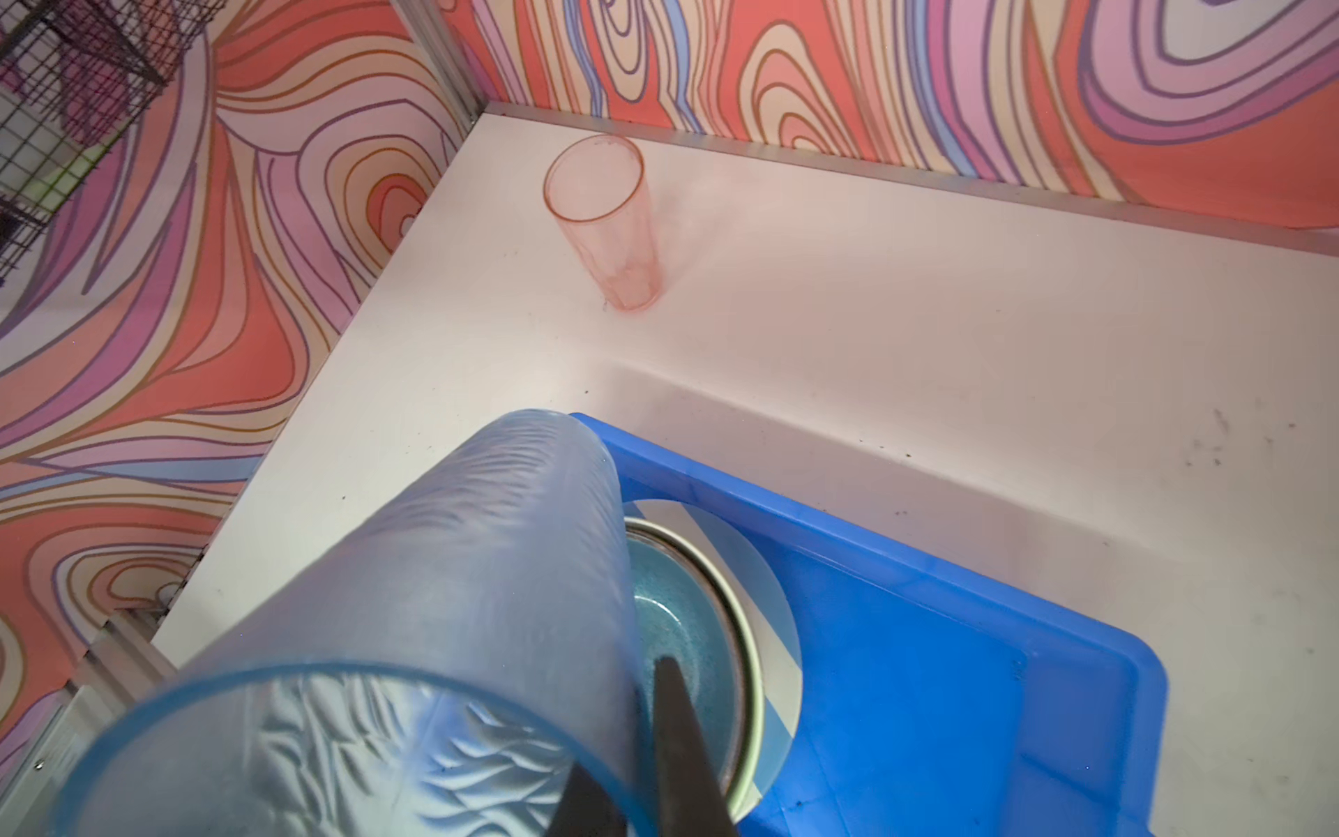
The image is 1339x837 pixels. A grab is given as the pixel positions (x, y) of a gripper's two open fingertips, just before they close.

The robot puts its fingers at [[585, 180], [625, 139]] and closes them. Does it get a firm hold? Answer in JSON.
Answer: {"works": false, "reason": "finger_hits_object"}

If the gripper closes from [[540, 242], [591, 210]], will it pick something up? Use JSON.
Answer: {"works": true}

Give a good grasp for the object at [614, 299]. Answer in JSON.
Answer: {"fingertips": [[557, 245], [661, 216]]}

